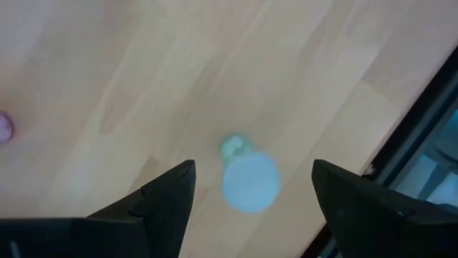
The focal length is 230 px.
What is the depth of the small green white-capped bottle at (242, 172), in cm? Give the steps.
Physical span ≈ 2.4 cm
Edge pixels: (223, 174), (277, 171)
Span in the image = √((277 - 223)² + (174 - 171)²) = 54 px
Distance from the camera = focal length × physical span / span in the image = 230 × 2.4 / 54 = 10.2 cm
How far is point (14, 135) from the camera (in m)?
0.148
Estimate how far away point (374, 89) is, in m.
0.167
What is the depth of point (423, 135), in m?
0.175
